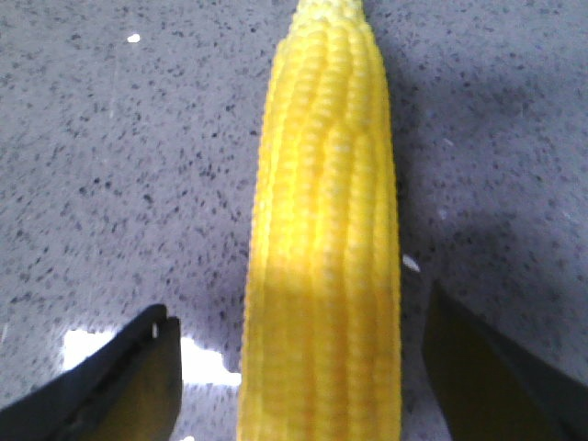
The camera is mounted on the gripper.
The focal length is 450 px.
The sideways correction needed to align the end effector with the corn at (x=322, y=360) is 0.6 cm right.
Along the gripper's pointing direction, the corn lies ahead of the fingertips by 0.7 cm.
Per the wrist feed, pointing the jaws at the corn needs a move down.
